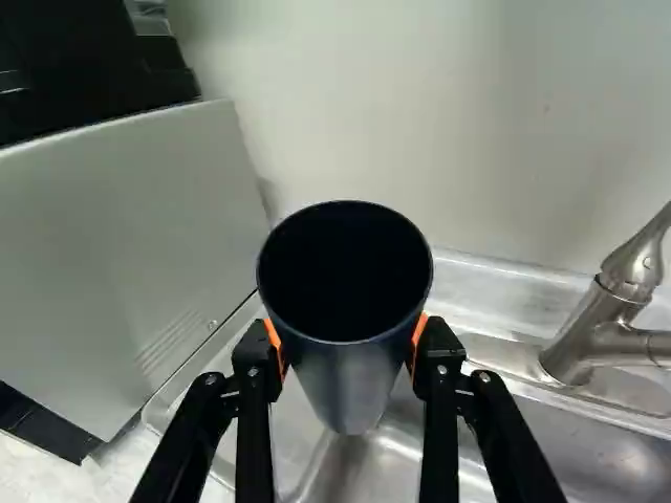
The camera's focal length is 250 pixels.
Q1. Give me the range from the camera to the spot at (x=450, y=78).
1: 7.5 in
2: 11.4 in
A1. 2: 11.4 in

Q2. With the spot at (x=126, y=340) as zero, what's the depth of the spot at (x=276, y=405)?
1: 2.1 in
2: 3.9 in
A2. 1: 2.1 in

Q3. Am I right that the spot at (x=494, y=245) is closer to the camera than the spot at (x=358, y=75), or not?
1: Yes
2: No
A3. 2: No

